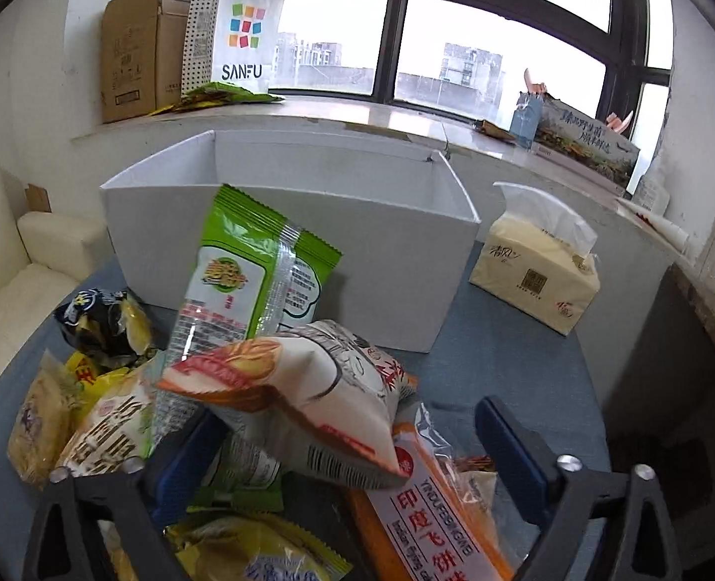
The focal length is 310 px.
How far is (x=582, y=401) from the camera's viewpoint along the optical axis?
21.8cm

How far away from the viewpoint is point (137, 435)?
96 millimetres

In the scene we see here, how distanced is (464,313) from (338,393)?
23.3 centimetres

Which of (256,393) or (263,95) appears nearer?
(256,393)

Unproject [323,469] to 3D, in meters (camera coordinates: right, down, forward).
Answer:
(-0.010, 0.051, 0.078)

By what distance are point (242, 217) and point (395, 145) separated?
0.845 feet

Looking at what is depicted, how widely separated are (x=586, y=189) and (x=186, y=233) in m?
0.567

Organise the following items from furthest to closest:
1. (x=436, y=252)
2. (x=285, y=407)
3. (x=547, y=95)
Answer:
(x=547, y=95) → (x=436, y=252) → (x=285, y=407)

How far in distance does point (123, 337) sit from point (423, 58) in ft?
3.252

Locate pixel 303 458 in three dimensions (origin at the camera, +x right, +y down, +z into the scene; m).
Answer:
(-0.016, 0.050, 0.080)

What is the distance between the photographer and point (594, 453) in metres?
0.175

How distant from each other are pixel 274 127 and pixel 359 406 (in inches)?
17.21

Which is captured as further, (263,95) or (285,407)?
(263,95)

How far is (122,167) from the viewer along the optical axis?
0.486 m

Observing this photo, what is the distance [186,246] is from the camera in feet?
0.653

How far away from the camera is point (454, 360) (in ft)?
0.795

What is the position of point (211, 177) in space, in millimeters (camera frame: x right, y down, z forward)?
(-191, -154, 357)

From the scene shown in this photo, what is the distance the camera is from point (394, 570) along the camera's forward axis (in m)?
0.100

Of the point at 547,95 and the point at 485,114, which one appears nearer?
the point at 547,95

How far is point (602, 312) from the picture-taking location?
17.03 inches

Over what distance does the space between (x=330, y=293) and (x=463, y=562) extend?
0.612ft

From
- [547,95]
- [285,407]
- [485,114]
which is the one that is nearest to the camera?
[285,407]

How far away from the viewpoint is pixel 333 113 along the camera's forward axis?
0.460 m
